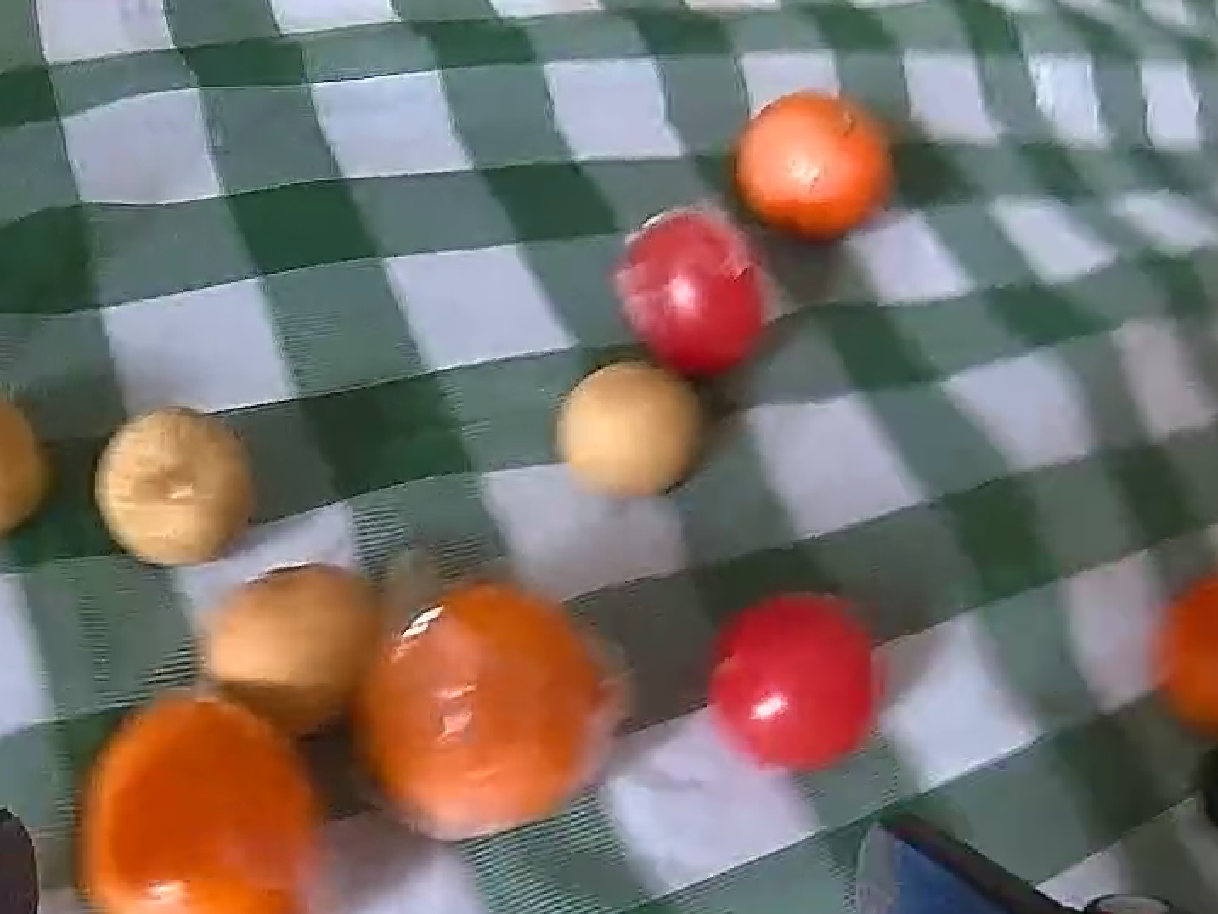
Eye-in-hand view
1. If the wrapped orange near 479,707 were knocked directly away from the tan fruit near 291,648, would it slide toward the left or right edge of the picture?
right
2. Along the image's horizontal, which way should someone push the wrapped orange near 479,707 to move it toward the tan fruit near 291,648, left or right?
left
